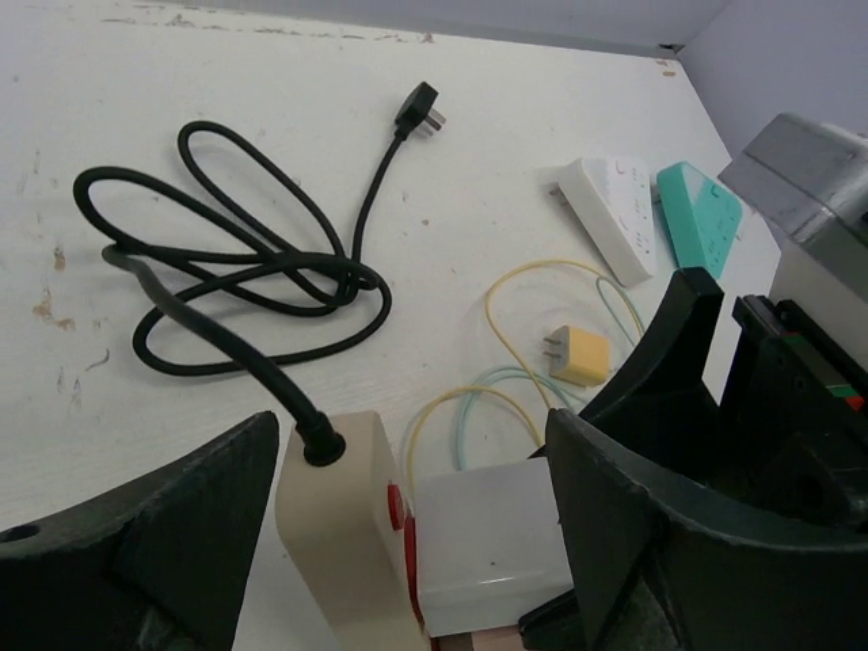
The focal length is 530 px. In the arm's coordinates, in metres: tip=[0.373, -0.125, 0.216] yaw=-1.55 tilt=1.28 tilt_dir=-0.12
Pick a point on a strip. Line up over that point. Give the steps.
Strip: at (339, 528)
Spot straight below the gripper: (387, 431)
Error right in the picture: about -0.014 m
Error up in the picture: about -0.029 m
Picture right, in the arm's axes = (cos(yaw), sin(yaw)) = (cos(-1.55), sin(-1.55)) = (0.021, -1.000)
Picture up, in the arm's axes = (-sin(yaw), cos(yaw)) = (1.000, 0.021)
Move = error right * picture right + error up * picture up = -0.014 * (0.021, -1.000) + (-0.029) * (1.000, 0.021) = (-0.029, 0.013) m
Goal = tip + move = (0.373, -0.125) + (-0.029, 0.013) = (0.344, -0.112) m
Distance to move = sqrt((-0.029)^2 + 0.013^2) = 0.032 m
Already lined up (within 0.02 m)? 0.032 >= 0.02, so no
